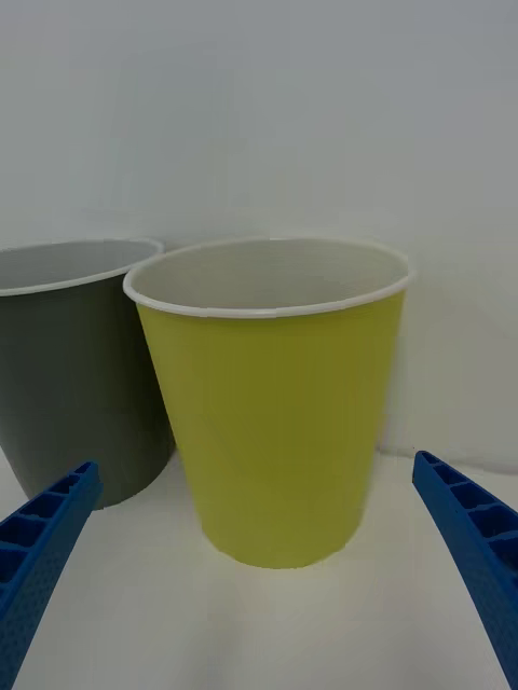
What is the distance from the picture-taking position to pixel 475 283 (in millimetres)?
365

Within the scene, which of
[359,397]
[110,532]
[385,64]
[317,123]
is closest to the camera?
[359,397]

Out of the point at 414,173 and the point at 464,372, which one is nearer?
the point at 414,173

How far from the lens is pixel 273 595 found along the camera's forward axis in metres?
0.320

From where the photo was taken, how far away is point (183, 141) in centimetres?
39.7

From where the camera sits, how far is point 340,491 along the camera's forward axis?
31.4 centimetres

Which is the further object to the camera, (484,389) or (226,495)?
(484,389)

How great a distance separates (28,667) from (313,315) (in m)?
0.300

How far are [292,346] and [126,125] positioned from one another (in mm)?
314

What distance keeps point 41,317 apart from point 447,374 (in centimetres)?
35.8

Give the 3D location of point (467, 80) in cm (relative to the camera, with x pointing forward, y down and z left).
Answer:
(31.3, -20.0, -15.9)

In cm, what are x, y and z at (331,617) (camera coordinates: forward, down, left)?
(30.2, 19.4, -5.6)

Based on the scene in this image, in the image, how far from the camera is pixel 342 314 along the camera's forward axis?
231 mm

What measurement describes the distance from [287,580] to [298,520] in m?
0.057

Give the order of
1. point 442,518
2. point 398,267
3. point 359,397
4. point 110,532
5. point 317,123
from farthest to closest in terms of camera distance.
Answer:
point 110,532 → point 317,123 → point 398,267 → point 359,397 → point 442,518

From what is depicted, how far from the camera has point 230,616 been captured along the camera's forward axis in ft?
1.005

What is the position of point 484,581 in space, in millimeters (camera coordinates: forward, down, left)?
(96, 54, -53)

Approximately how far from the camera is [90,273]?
1.535ft

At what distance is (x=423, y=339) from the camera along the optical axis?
0.400 m

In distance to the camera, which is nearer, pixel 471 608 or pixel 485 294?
pixel 471 608

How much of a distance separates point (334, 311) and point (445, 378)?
0.237m

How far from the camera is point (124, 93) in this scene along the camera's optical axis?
39.8cm

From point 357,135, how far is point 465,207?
0.107 m
